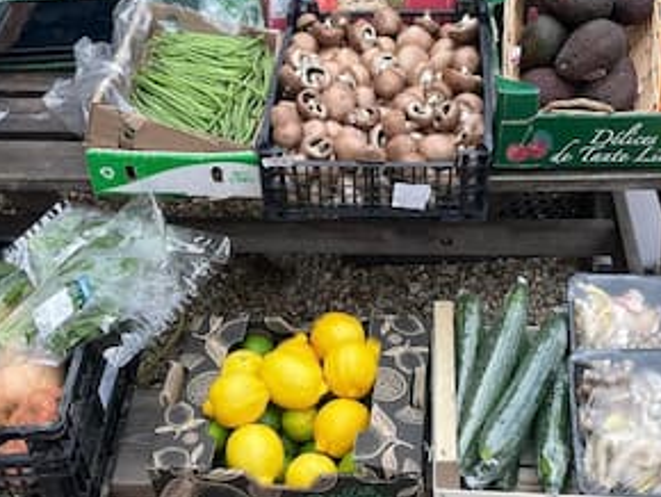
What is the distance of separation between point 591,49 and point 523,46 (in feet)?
0.72

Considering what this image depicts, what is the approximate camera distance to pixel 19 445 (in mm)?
2281

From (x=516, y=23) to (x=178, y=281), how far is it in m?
1.18

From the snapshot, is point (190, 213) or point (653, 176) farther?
point (190, 213)

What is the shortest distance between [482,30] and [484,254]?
80 centimetres

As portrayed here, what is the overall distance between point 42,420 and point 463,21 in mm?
1633

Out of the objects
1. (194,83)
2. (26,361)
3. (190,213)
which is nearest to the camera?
(26,361)

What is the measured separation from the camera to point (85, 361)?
2444 mm

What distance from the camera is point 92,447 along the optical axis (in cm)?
241

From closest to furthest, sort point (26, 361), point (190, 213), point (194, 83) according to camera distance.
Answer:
point (26, 361) → point (194, 83) → point (190, 213)

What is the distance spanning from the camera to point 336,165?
8.14ft

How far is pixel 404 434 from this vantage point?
2.41m

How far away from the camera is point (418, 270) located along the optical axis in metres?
3.92

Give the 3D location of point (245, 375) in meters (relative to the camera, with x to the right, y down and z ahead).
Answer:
(-0.22, 0.32, 2.51)

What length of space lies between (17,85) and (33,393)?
3.87ft

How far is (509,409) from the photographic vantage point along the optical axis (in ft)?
7.93

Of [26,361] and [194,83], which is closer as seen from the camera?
[26,361]

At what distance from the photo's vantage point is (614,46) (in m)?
2.61

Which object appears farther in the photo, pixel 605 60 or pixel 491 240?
pixel 491 240

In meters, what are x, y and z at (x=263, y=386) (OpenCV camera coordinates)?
(-0.17, 0.35, 2.52)

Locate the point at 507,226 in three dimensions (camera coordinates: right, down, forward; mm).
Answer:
(600, -72, 3431)

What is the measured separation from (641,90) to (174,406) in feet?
4.90

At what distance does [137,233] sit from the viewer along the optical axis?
2.70 meters
